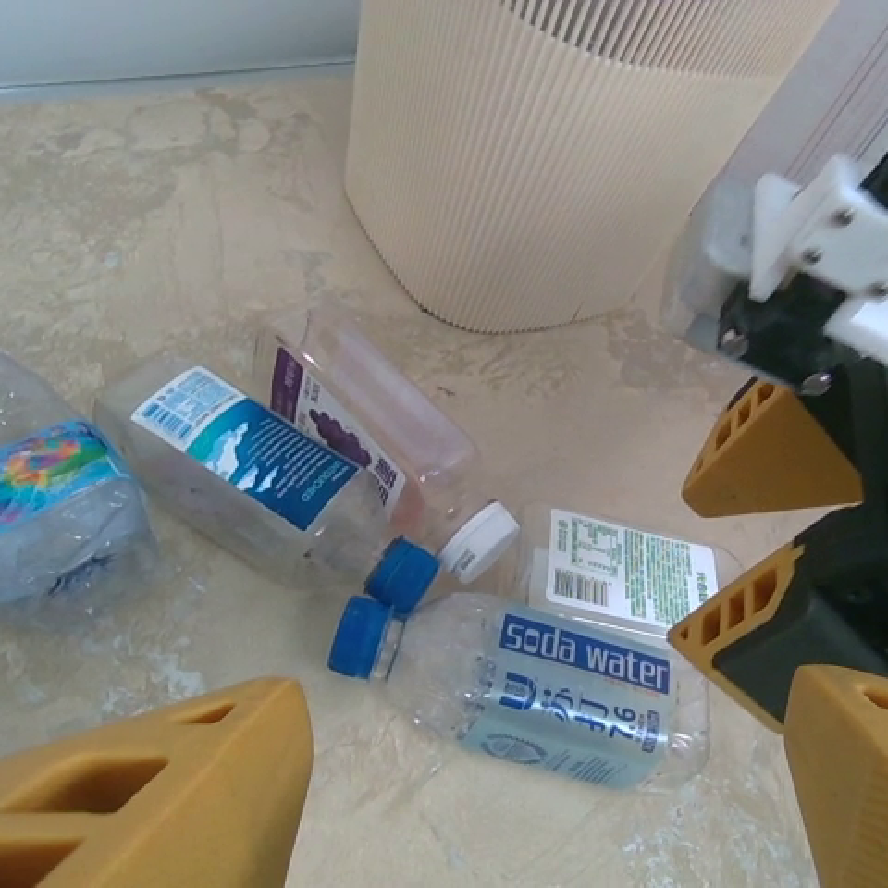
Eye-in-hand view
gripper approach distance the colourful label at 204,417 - 8.3 inches
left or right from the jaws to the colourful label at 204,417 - left
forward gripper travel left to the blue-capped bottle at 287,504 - 7.4 inches
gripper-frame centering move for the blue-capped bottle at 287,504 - left 4.2 inches / down 3.3 inches
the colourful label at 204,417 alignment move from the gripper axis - left 5.7 inches / down 2.2 inches
